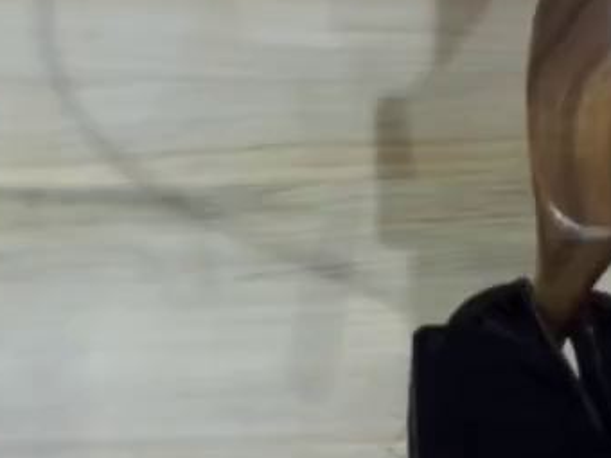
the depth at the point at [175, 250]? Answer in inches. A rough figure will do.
The depth is 13 inches.
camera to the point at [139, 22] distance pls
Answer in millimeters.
Maybe 284 millimeters.
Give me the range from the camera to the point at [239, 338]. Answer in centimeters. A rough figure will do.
It's about 33 centimeters away.
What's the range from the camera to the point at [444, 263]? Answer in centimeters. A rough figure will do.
31 centimeters from the camera.
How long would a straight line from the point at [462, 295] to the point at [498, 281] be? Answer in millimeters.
Best guess: 19 millimeters.
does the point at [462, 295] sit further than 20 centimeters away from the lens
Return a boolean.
True
